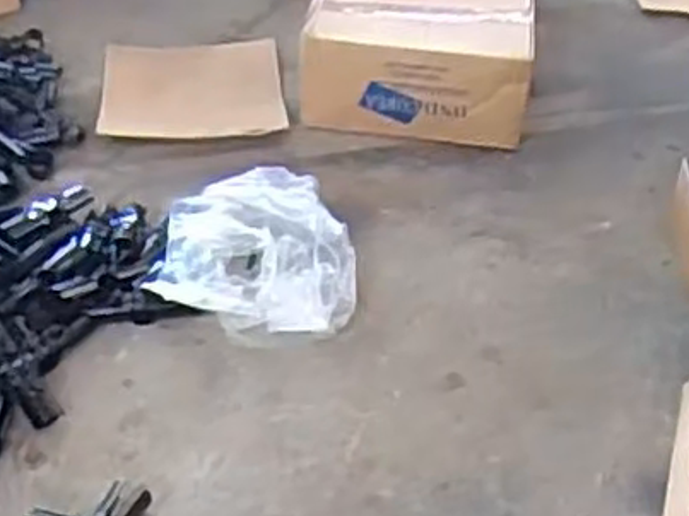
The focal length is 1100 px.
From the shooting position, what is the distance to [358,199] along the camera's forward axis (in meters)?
1.496

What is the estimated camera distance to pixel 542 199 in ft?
5.012

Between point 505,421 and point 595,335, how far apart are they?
0.692 feet

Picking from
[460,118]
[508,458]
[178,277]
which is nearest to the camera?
[508,458]

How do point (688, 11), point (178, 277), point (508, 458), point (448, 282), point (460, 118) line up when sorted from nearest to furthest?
point (508, 458)
point (178, 277)
point (448, 282)
point (460, 118)
point (688, 11)

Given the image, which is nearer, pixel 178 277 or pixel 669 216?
pixel 178 277

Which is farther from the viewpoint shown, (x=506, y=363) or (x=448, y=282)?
(x=448, y=282)

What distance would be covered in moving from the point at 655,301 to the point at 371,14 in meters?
0.650

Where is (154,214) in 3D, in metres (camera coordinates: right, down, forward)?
(-0.240, -0.054, 1.409)

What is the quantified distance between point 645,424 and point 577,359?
0.423 ft

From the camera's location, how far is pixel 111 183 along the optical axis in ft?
4.935

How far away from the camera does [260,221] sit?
1282 mm

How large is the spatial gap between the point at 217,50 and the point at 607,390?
911 millimetres

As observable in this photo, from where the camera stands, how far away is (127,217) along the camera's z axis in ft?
4.496

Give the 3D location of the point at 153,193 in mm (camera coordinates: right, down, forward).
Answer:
(-255, -84, 1487)

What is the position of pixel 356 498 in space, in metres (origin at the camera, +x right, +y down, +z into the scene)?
(0.012, 0.233, 1.049)

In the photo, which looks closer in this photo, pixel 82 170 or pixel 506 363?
pixel 506 363

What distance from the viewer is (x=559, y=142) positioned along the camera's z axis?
164.3 centimetres

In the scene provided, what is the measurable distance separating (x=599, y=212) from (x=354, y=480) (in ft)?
2.026

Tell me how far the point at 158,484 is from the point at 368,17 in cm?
88.8

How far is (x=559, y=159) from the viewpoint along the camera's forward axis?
5.272 feet

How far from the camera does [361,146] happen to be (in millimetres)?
1600

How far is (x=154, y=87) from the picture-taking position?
1688 millimetres
